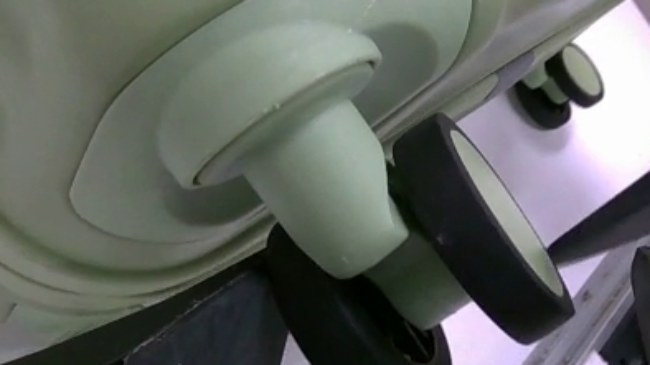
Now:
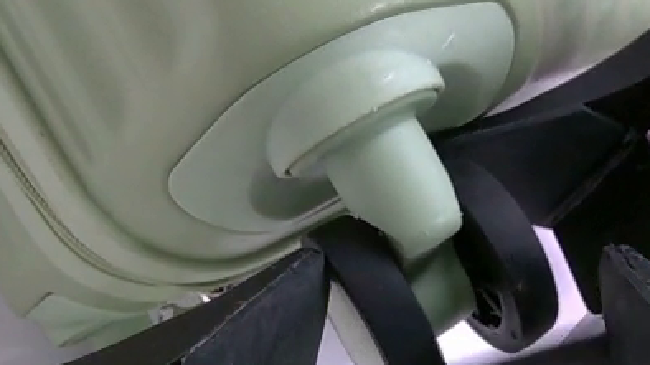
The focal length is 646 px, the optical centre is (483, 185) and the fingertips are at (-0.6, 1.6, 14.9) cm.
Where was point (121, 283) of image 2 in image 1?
[69, 295]
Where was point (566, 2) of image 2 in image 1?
out of view
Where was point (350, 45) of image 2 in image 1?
[233, 25]
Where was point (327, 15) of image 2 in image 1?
out of view
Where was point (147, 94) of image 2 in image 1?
[16, 102]
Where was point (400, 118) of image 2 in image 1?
[325, 103]
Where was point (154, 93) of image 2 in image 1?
[22, 100]
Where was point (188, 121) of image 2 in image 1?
[66, 132]
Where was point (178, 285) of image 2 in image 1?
[123, 297]
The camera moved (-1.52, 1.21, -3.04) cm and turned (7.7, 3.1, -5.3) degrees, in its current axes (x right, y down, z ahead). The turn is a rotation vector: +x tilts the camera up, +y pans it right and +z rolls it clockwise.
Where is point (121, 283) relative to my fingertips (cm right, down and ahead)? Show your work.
Same point in image 1: (69, 295)
Lens distortion: small
With the camera's turn undone = (69, 295) rotated by (-7.7, -3.1, 5.3) degrees = (-9, 349)
Parallax in x = -9 − 121 = -130 px
Pixels from centre = -9 − 483 = -492 px
Depth = (focal length × move right − pixels from centre × move ahead) ÷ parallax = (646 × (-1.52) − (-492) × (-3.04)) ÷ (-130) = (-981.92 − 1495.68) ÷ (-130) = -2477.6 ÷ (-130) = 19.1 cm
Right of the camera = (x − centre x) × depth ÷ focal length = (121 − 483) × 19.1 ÷ 646 = -10.7 cm
Down from the camera = (y − centre y) × depth ÷ focal length = (283 − 185) × 19.1 ÷ 646 = 2.9 cm
From the fingertips = (right, down, depth) − fingertips = (-10.7, 2.9, 19.1) − (-0.6, 1.6, 14.9) = (-10.1, 1.3, 4.2) cm
Would closing now pinch that exact spot? no
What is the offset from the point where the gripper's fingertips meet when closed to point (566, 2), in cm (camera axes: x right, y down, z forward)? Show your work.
Same point in image 1: out of view, so can't triangulate
Estimated depth ≈ 18.9 cm
Right of the camera = (x − centre x) × depth ÷ focal length = (566 − 483) × 18.9 ÷ 646 = 2.4 cm
Down from the camera = (y − centre y) × depth ÷ focal length = (2 − 185) × 18.9 ÷ 646 = -5.4 cm
From the fingertips = (right, down, depth) − fingertips = (2.4, -5.4, 18.9) − (-0.6, 1.6, 14.9) = (3.0, -7.0, 4.0) cm
Would closing now pinch that exact spot? no
